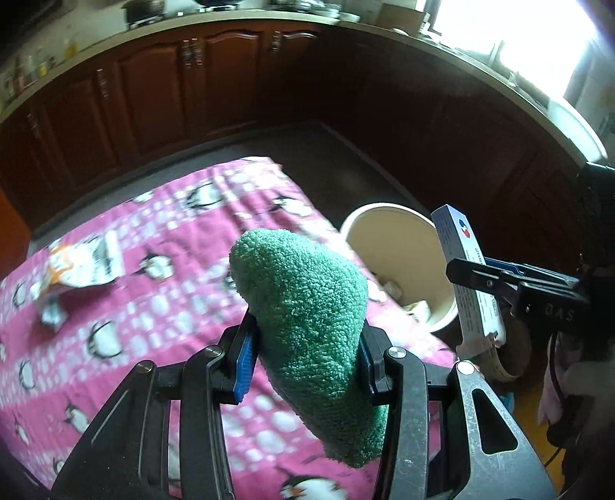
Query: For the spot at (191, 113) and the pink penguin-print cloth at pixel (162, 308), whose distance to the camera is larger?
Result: The more distant is the spot at (191, 113).
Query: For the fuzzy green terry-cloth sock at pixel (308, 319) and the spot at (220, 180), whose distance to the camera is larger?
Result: The more distant is the spot at (220, 180).
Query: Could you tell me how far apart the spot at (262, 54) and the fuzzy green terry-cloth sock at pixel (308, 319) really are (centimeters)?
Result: The distance is about 129.1 centimeters.
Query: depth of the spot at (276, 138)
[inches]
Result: It's about 52.3 inches away.
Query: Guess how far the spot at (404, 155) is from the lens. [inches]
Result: 41.1 inches.
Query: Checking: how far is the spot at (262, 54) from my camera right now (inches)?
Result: The depth is 34.1 inches.
